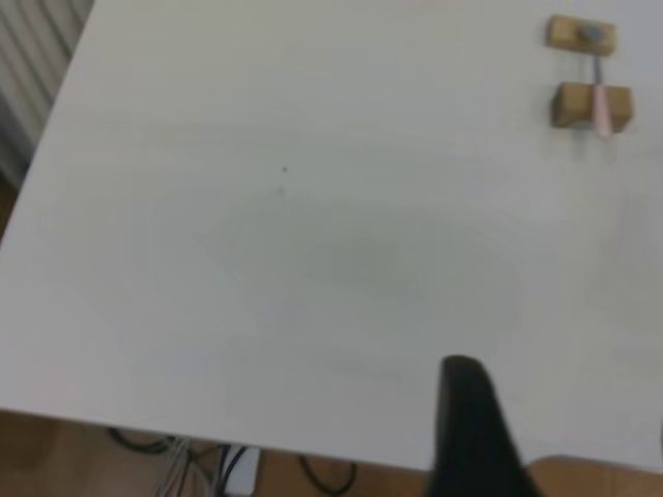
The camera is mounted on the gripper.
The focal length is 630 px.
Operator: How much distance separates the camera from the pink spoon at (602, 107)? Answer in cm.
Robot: 53.7 cm
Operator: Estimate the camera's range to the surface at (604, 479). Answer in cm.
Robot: 124.6 cm
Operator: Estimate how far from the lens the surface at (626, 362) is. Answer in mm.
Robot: 483 mm
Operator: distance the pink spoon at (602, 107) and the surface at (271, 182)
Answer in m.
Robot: 0.285 m
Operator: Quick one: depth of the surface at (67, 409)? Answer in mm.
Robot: 463 mm
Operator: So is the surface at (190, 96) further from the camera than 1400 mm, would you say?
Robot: no
